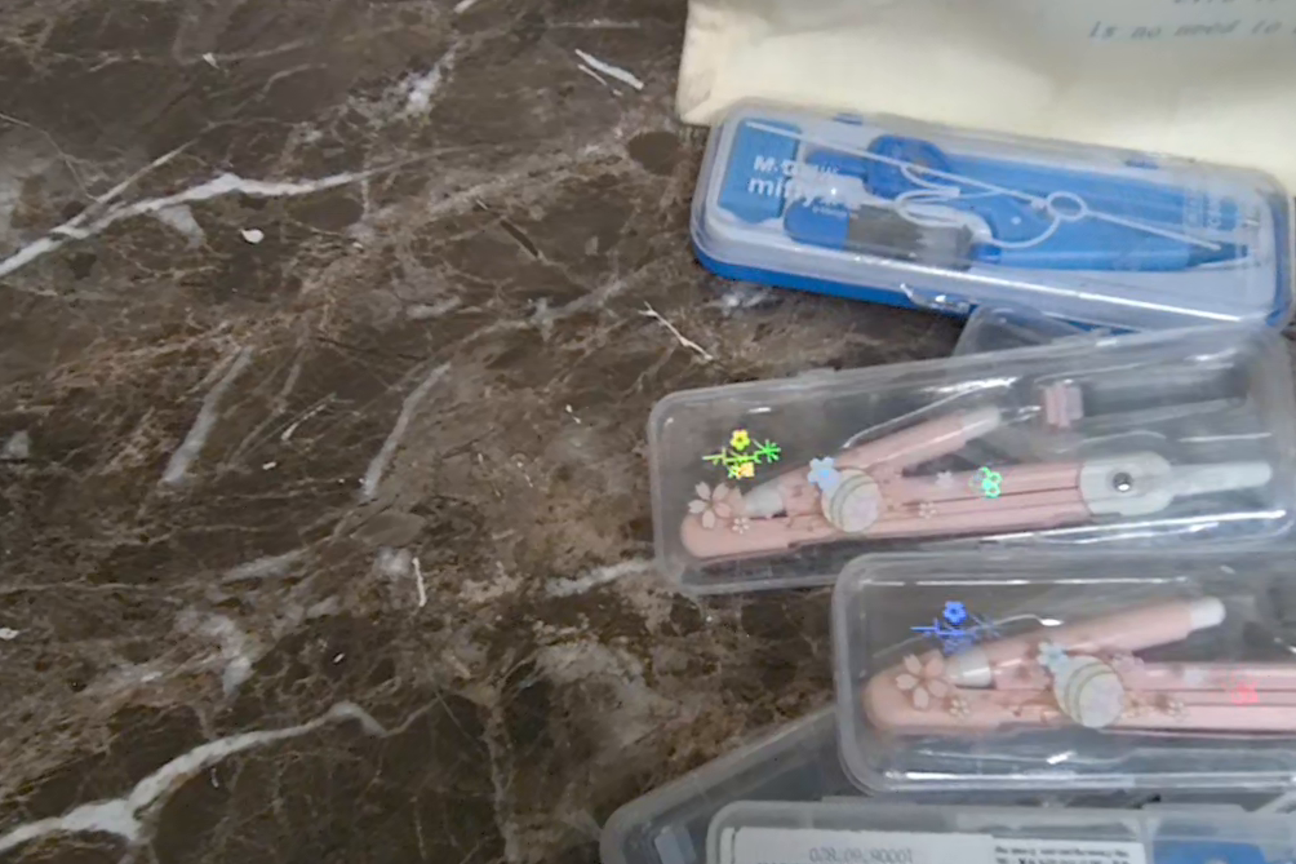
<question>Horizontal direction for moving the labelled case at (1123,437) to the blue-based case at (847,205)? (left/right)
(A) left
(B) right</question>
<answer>(A)</answer>
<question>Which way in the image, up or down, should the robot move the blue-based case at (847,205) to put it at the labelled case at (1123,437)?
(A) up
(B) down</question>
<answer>(B)</answer>
